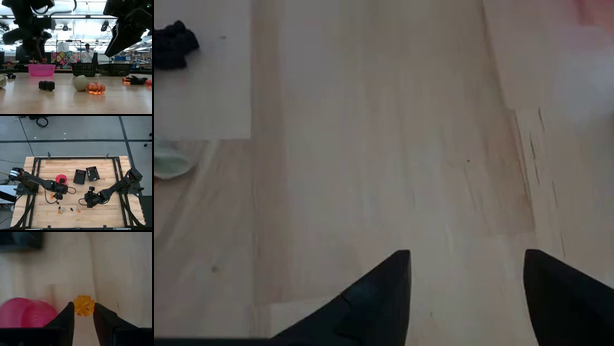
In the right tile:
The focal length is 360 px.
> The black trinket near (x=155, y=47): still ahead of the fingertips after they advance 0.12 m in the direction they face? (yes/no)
No
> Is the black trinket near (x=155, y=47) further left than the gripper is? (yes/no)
Yes
